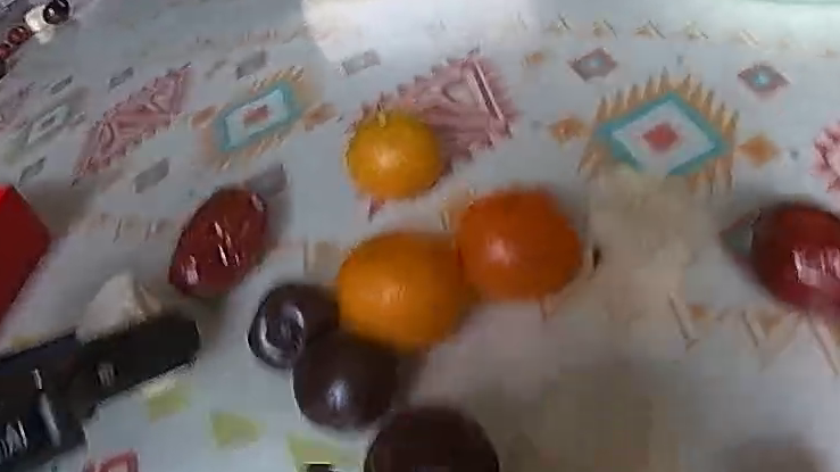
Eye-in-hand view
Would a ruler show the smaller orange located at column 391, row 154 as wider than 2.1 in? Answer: No.
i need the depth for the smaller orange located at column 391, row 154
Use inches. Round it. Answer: 9 in.
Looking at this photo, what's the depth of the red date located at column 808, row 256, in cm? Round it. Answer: 15 cm.
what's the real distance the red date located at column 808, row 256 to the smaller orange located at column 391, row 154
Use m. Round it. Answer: 0.14 m.
